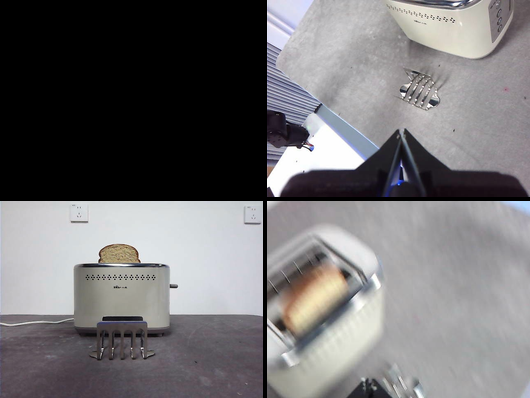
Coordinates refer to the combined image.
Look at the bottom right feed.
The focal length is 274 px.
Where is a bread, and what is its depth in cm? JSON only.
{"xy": [313, 296], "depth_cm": 36.4}
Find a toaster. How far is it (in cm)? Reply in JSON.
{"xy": [334, 345], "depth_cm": 42.9}
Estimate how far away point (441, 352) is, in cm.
56.3
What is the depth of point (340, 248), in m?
0.457
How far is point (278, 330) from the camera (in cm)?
38.3
